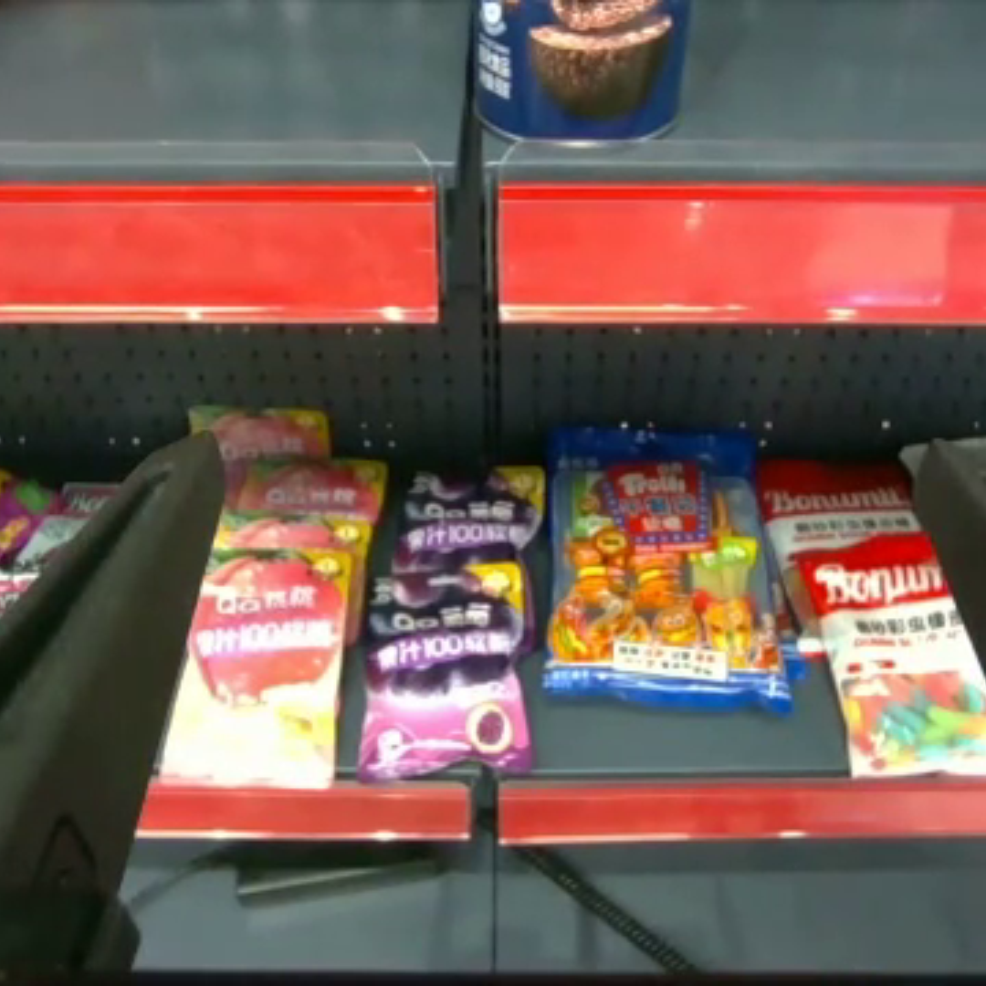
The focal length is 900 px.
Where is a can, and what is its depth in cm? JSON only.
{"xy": [579, 58], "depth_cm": 25.0}
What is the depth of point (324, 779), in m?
0.565
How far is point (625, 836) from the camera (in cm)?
58.6
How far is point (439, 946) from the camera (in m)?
0.883
